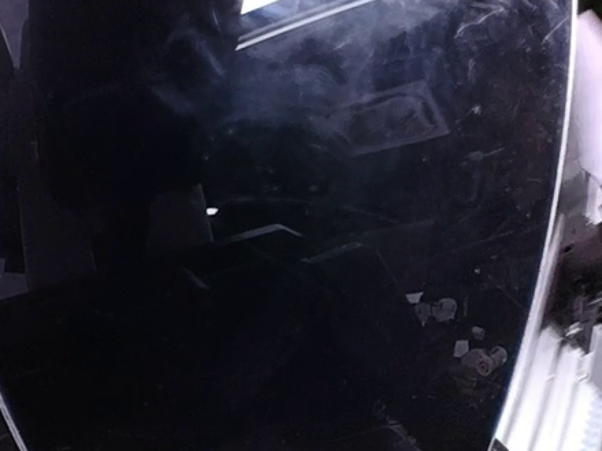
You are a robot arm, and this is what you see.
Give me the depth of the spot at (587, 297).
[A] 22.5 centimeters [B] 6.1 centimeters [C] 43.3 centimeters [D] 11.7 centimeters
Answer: [C] 43.3 centimeters
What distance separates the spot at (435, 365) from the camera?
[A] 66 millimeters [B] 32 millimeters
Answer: [A] 66 millimeters
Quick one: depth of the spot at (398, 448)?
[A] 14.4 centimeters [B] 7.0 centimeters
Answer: [B] 7.0 centimeters
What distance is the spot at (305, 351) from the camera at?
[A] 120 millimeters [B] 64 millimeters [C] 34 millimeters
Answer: [B] 64 millimeters
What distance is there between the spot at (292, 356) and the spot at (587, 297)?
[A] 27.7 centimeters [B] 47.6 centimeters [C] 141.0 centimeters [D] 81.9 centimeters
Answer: [B] 47.6 centimeters
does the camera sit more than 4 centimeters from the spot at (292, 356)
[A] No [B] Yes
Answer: [B] Yes
